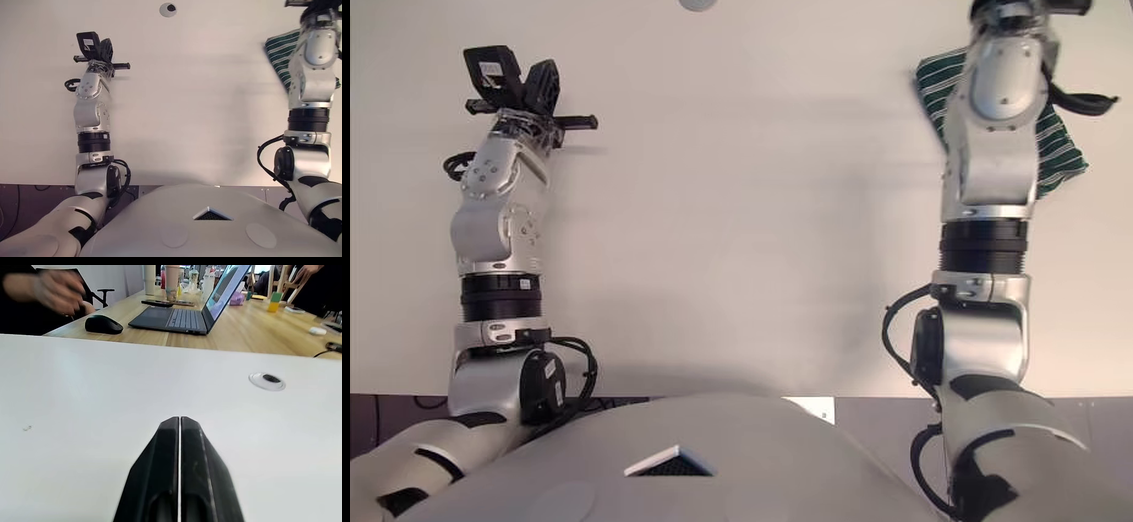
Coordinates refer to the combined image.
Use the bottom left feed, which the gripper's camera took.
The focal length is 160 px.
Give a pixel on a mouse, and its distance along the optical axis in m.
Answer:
(103, 325), 0.402 m

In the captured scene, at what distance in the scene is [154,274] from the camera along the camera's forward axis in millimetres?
817

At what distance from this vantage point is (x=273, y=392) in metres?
0.249

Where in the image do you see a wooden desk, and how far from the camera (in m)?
(256, 329), 0.532 m

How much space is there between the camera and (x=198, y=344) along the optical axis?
0.399 meters

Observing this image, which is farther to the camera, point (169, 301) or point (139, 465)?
point (169, 301)

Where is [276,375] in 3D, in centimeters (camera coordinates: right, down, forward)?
(18.3, -5.2, 28.9)

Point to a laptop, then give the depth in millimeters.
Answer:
[182,315], 572 millimeters

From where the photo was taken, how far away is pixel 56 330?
0.419m

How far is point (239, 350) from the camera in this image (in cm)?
39.1

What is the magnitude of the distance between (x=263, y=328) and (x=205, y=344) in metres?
0.279

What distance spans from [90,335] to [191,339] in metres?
0.255

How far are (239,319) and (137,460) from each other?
2.289 feet

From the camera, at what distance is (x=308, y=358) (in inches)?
13.93

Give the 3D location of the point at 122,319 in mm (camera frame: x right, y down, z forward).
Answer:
(-164, -273, 518)

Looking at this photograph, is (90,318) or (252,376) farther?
(90,318)

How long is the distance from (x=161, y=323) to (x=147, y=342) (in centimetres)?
13.6

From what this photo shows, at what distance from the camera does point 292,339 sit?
0.482m

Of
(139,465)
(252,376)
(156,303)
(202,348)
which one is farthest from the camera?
(156,303)

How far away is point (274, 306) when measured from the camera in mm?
789
